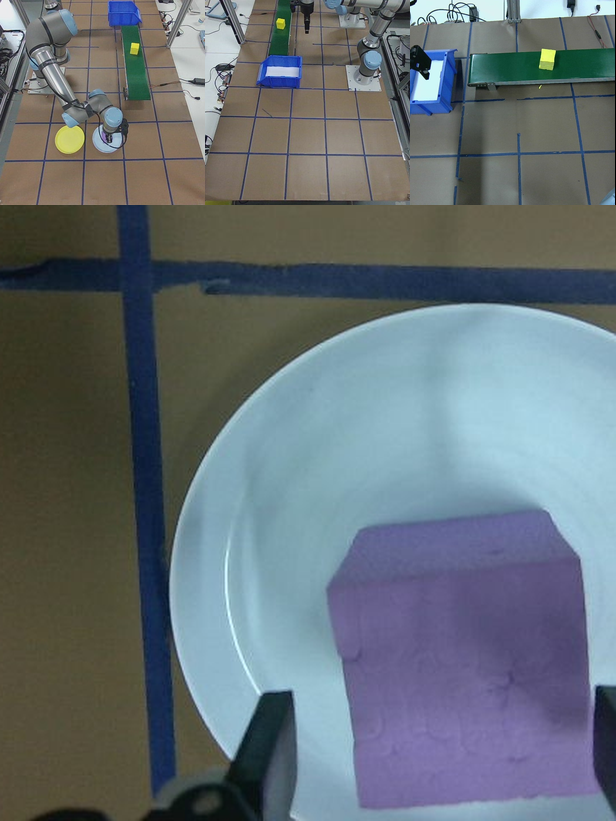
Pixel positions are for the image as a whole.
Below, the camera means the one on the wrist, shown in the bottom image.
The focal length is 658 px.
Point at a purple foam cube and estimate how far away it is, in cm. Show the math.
Location: (461, 665)
Edge pixels: (342, 668), (586, 651)
Span in the image = sqrt((586 - 342)^2 + (668 - 651)^2) = 245 px
Actual span ≈ 5.8 cm
Depth = focal length * actual span / span in the image = 658 * 5.8 / 245 = 15.6 cm
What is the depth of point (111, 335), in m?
0.21
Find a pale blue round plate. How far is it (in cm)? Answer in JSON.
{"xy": [292, 495], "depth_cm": 21.1}
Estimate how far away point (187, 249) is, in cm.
20.3
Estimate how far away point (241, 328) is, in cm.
20.7
